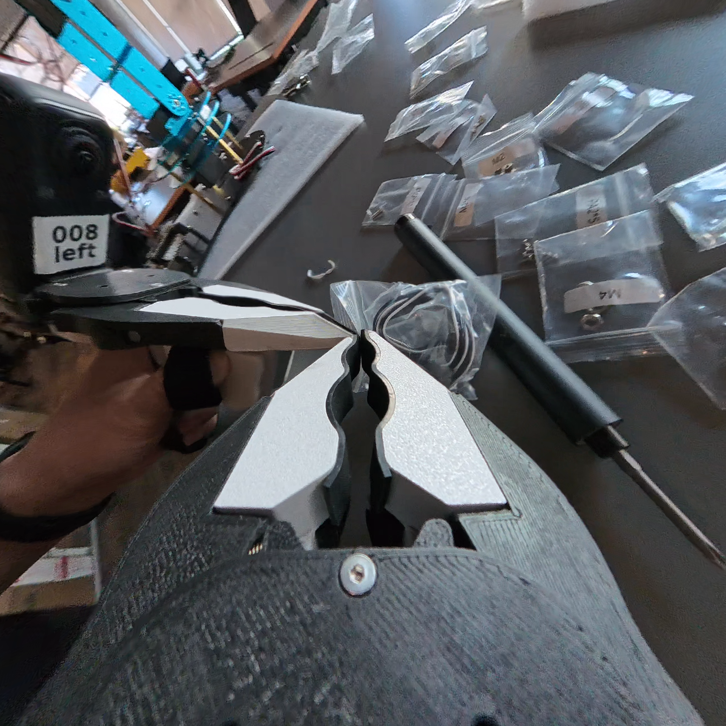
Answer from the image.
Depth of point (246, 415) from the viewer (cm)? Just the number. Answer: 8.8
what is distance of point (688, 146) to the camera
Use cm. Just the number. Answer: 12.9
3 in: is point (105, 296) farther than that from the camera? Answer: yep
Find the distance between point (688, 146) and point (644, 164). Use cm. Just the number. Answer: 1.5
